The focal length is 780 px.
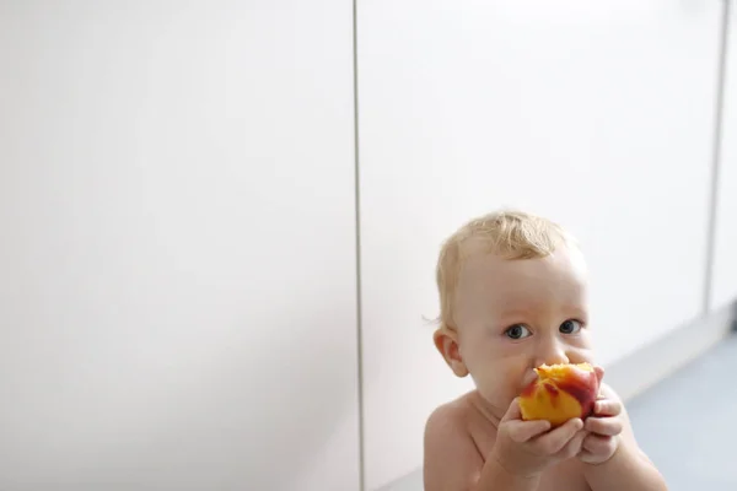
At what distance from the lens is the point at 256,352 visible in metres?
0.69

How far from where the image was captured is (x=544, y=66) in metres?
0.96

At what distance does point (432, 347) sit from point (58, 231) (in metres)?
0.46

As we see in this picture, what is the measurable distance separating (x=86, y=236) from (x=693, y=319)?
3.84 feet

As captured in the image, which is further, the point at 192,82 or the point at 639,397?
the point at 639,397

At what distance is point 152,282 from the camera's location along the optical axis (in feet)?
1.99

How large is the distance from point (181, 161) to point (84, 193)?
8 centimetres

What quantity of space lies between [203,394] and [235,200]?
0.16 metres

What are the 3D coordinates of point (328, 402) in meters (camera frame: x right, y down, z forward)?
(-0.04, 0.15, 0.77)

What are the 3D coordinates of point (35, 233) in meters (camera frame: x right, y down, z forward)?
(-0.23, -0.01, 0.54)

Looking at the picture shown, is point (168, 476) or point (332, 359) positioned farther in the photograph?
point (332, 359)

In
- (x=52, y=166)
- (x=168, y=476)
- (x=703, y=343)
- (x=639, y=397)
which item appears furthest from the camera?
(x=703, y=343)

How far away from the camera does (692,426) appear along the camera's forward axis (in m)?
1.18

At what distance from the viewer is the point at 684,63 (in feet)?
4.10

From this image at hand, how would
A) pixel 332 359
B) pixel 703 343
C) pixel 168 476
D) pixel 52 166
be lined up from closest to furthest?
pixel 52 166 → pixel 168 476 → pixel 332 359 → pixel 703 343

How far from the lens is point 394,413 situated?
0.85 m

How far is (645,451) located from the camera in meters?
1.09

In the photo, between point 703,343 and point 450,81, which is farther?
point 703,343

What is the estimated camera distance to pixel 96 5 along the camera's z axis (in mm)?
544

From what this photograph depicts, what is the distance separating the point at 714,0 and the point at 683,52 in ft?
0.51

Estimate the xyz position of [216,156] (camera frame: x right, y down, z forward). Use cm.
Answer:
(-12, -7, 63)

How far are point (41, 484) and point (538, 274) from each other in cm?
42

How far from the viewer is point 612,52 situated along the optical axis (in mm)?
1080
